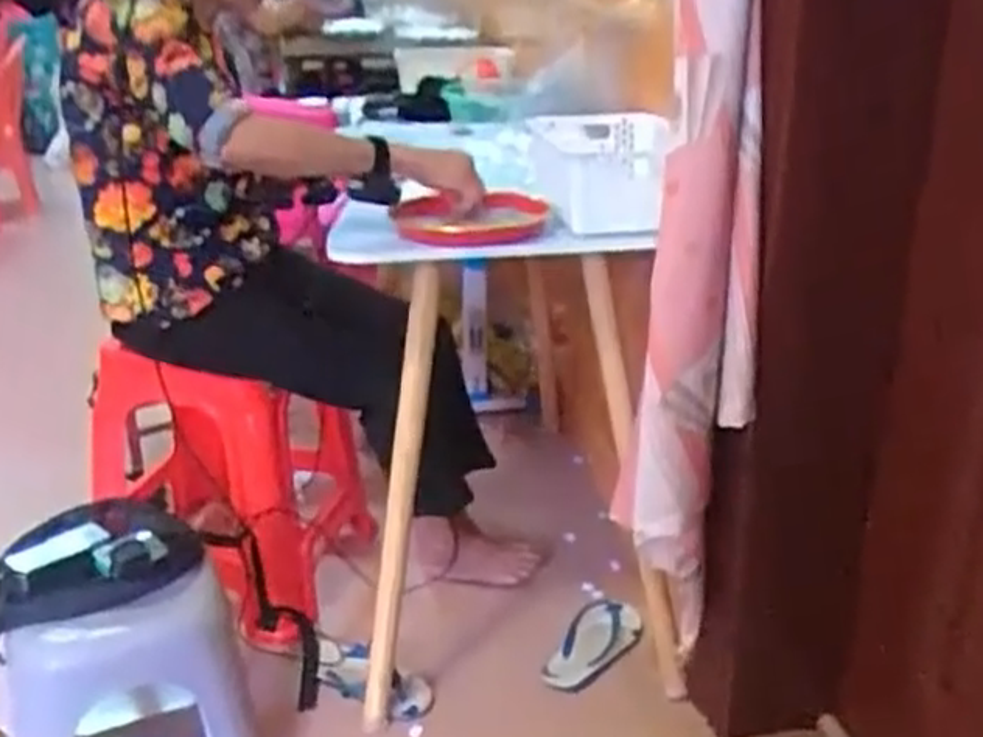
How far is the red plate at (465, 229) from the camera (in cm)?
140.8
